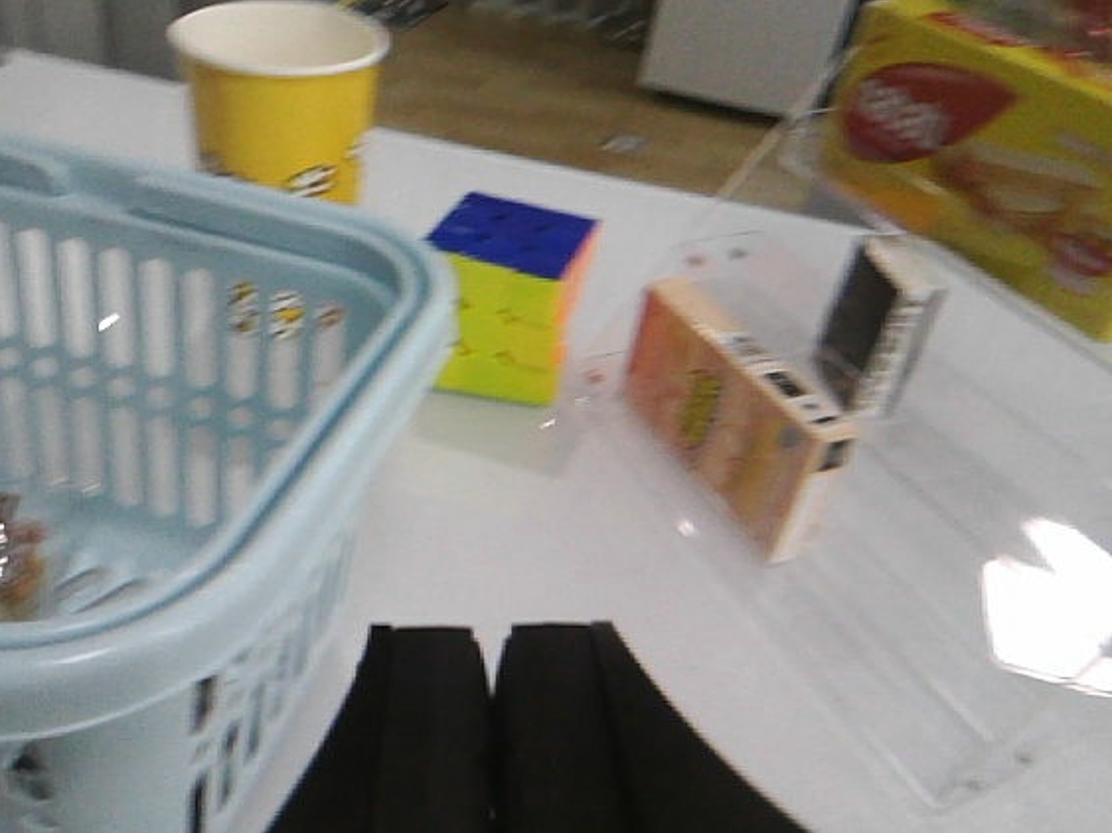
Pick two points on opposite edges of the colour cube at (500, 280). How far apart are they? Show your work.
Real size ≈ 12.1 cm
Edges: (474, 395), (519, 202)
Apparent size = √((519 - 474)² + (395 - 202)²) = 198 px
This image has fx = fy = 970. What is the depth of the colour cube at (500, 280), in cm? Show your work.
Distance = focal length × real size / apparent size = 970 × 12.1 / 198 = 59.3 cm
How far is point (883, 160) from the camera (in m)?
0.497
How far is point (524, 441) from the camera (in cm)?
56.9
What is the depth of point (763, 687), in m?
0.442
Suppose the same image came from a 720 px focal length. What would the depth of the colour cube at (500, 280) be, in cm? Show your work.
Distance = focal length × real size / apparent size = 720 × 12.1 / 198 = 44.0 cm
